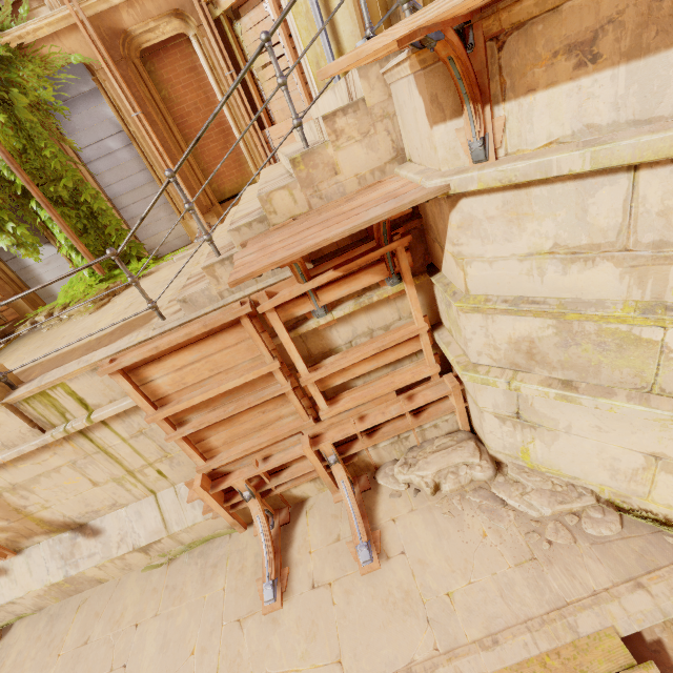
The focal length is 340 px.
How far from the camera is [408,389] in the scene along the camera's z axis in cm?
529

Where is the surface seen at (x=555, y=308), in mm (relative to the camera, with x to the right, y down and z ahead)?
(1903, -242, 2920)

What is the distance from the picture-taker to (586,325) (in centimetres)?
290

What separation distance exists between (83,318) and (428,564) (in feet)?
24.5

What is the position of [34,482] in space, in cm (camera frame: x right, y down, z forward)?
(-447, 215, 498)

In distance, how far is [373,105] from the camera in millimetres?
3457

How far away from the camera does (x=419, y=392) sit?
16.8ft

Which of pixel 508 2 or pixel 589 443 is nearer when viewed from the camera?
pixel 508 2

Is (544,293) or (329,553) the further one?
(329,553)

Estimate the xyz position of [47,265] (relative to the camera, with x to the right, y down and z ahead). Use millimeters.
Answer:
(-7238, -1780, 8438)

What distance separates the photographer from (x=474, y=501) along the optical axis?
461cm

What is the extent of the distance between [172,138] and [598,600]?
1072 cm

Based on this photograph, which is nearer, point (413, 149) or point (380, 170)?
point (413, 149)

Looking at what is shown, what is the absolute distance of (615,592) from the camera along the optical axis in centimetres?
347

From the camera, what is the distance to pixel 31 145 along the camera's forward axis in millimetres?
7012

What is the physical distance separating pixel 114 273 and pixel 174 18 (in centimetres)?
556

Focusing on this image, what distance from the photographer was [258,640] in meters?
4.29

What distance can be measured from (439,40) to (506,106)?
2.50ft

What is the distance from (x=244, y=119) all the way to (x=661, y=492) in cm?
980

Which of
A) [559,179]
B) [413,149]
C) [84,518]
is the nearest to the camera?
[559,179]

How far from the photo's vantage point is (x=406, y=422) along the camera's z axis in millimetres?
5230

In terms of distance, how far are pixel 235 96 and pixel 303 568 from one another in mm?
9432

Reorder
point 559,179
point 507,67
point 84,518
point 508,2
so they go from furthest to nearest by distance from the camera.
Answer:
1. point 84,518
2. point 559,179
3. point 507,67
4. point 508,2
